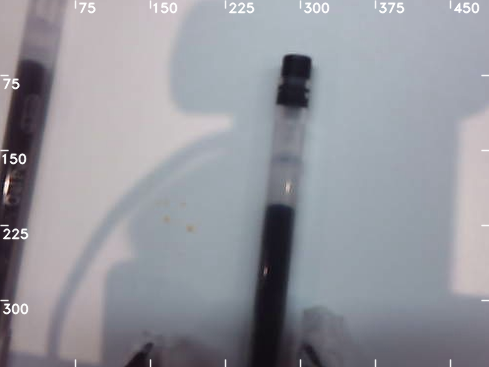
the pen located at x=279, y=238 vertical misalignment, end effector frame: 0.5 inches up
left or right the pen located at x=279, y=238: right
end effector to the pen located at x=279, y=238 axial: 0.9 inches
